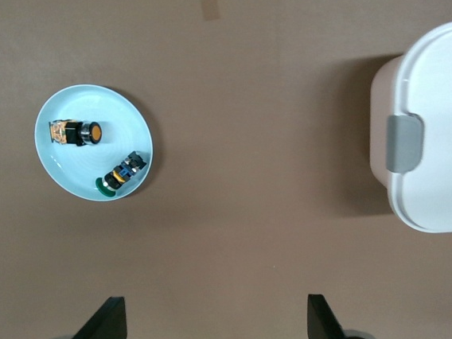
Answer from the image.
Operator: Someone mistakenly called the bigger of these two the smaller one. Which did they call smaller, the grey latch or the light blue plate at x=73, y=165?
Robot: The light blue plate.
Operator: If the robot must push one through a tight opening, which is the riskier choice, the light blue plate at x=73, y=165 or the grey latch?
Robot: The light blue plate.
